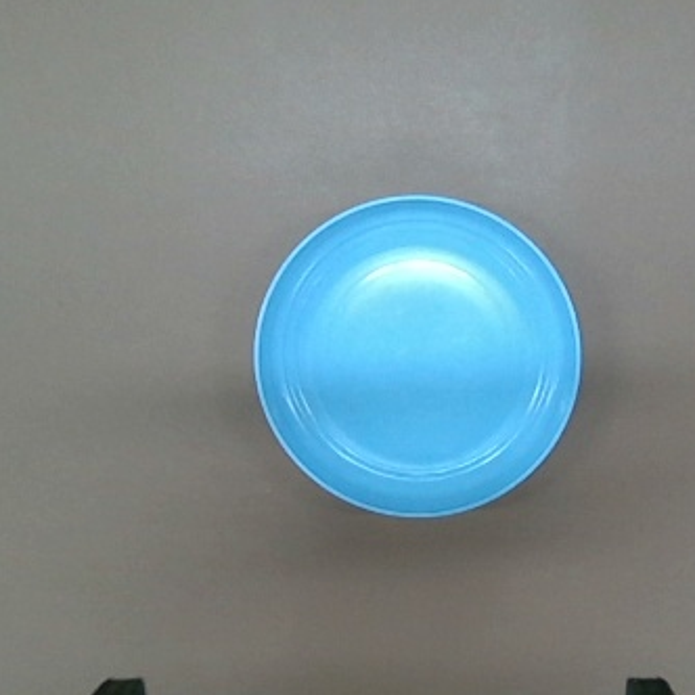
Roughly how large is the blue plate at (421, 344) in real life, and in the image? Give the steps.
Actual size ≈ 19.7 cm
Opposite edges: (256, 356), (580, 356)
Size in pixels = 580 - 256 = 324 px
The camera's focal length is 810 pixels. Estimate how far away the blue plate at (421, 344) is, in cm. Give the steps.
Depth = focal length × actual size / size in pixels = 810 × 19.7 / 324 = 49.2 cm
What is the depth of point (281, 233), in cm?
49.9
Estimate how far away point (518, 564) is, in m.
0.541
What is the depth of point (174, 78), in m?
0.481
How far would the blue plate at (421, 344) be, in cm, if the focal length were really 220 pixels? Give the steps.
Depth = focal length × actual size / size in pixels = 220 × 19.7 / 324 = 13.4 cm
